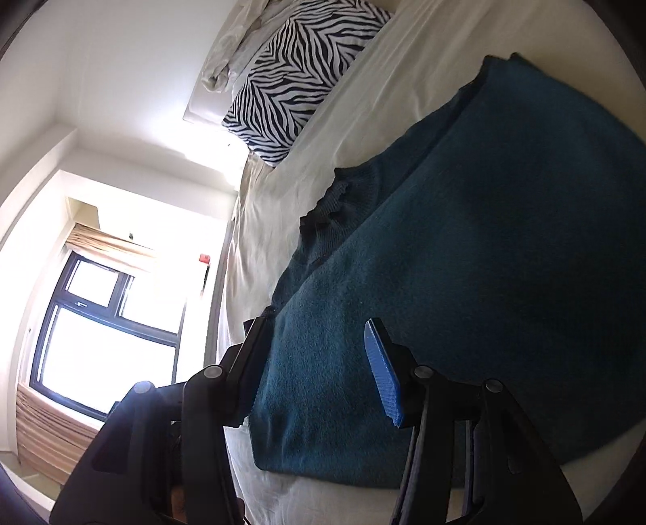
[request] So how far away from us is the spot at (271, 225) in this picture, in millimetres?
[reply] 576
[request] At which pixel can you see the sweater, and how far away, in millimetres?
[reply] (485, 250), 123 mm
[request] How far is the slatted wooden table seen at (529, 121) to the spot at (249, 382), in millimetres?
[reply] Slatted wooden table not visible
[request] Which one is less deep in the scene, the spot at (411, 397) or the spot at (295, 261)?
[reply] spot at (411, 397)
